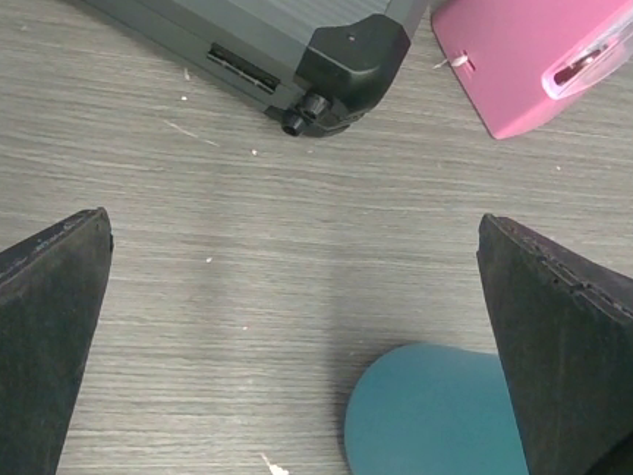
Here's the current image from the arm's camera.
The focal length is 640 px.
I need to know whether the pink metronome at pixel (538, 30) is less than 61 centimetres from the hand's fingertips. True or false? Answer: true
